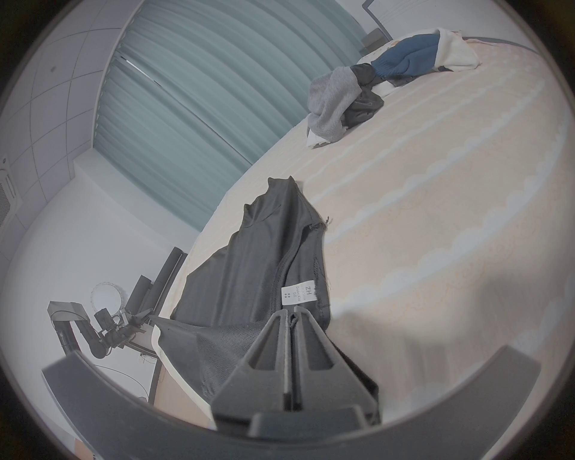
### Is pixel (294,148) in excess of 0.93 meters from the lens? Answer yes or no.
no

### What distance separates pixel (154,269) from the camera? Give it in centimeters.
Around 168.9 centimeters.

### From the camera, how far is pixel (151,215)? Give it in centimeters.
Roughly 179.1 centimeters.

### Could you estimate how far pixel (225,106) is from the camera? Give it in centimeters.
121.0 centimeters, roughly.

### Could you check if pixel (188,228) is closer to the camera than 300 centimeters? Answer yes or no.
yes

